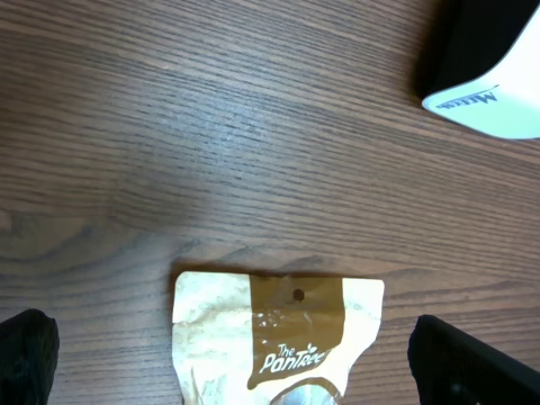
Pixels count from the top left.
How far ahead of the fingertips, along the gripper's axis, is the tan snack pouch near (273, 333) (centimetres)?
Around 8.2 cm forward.
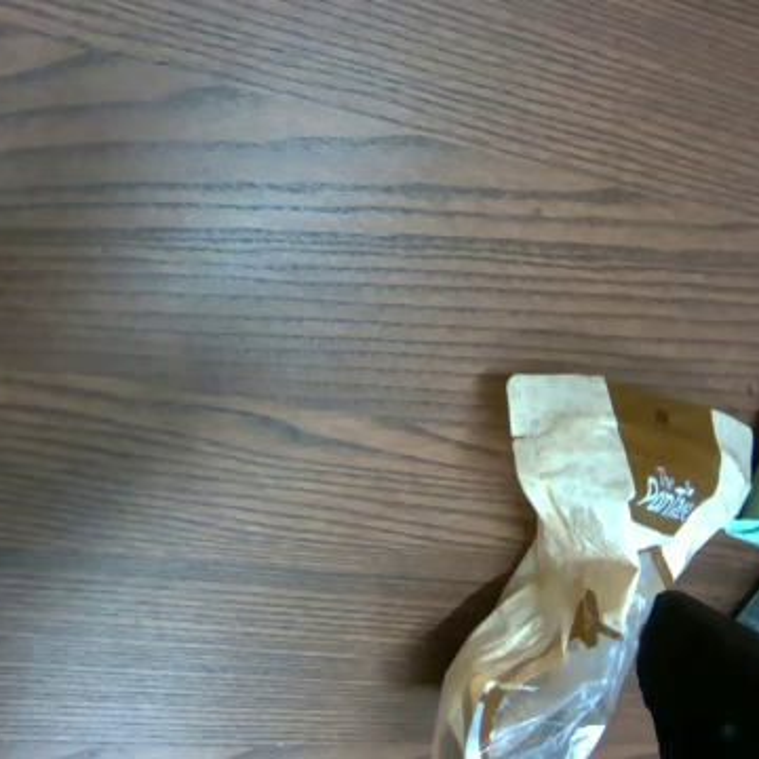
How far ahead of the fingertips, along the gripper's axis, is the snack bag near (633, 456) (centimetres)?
Around 16.7 cm forward.
